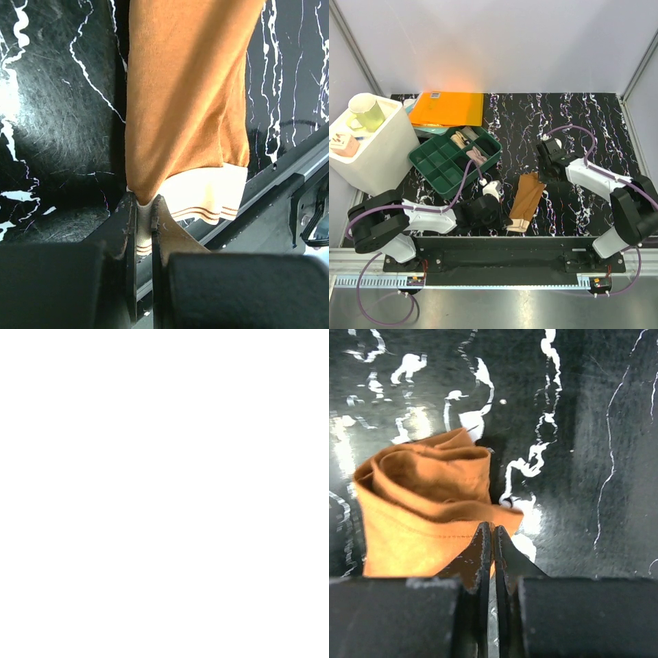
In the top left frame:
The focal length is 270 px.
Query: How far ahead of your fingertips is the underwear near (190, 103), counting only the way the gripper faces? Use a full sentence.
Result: Looking down the gripper's axis, the fingertips are behind the underwear near (190, 103) by 26mm.
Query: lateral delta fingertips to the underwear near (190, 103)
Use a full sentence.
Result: To line the gripper up with the underwear near (190, 103), it needs to move 21mm right.
